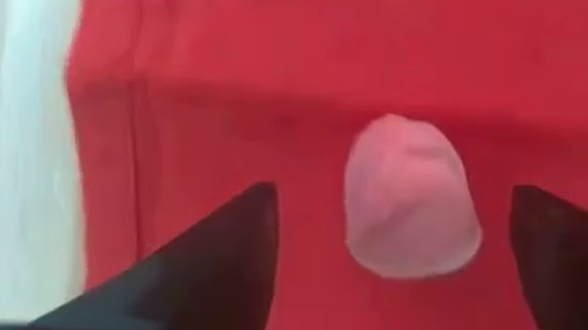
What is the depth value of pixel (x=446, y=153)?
approximately 108 millimeters

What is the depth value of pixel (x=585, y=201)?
approximately 120 millimeters

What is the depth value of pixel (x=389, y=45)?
approximately 122 millimeters

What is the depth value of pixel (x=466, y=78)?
approximately 120 millimeters

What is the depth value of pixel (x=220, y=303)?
approximately 71 millimeters

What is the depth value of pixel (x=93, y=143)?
approximately 137 millimeters

